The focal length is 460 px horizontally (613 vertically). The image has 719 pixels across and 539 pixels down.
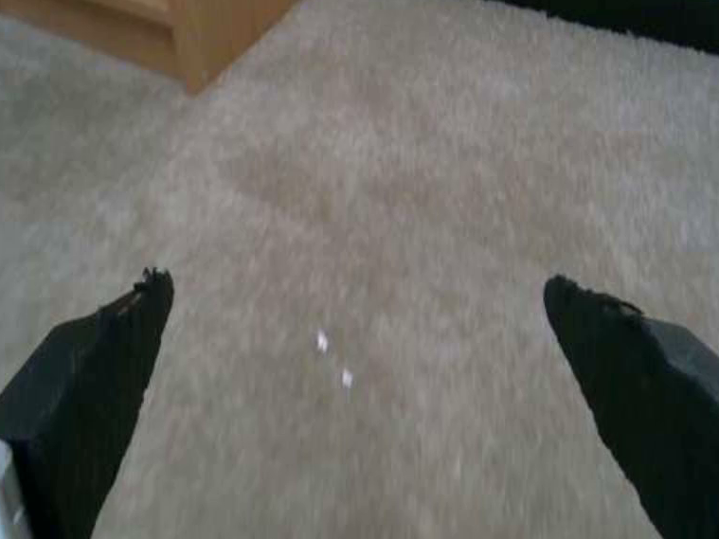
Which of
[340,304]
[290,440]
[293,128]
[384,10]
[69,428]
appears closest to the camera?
[69,428]

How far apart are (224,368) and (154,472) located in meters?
0.066

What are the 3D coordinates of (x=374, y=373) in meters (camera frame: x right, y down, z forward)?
(0.009, 0.052, 0.308)

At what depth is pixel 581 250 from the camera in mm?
379

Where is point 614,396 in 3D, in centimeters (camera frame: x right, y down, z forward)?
(5.4, 2.1, 10.2)

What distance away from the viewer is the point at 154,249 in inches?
14.42

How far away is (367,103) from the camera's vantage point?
1.622 ft

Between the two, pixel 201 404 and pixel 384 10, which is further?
pixel 384 10

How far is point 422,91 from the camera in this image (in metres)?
0.511

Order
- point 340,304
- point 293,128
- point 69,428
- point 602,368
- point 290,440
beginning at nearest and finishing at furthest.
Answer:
point 69,428 < point 602,368 < point 290,440 < point 340,304 < point 293,128

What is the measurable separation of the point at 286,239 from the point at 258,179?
0.225ft

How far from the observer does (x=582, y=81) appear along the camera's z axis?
0.527 m

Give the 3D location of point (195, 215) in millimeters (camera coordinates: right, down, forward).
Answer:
(-142, -35, 389)

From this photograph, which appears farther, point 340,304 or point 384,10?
point 384,10

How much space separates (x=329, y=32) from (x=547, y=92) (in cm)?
26.2

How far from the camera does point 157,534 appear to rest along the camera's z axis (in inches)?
9.58

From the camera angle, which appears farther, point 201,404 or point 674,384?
point 201,404

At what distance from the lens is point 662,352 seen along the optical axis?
90mm

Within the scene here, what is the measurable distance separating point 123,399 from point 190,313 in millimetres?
250

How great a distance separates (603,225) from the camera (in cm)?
39.7

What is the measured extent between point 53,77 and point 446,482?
54.4 cm

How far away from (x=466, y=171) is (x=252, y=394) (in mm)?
252

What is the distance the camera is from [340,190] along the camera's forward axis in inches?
16.28
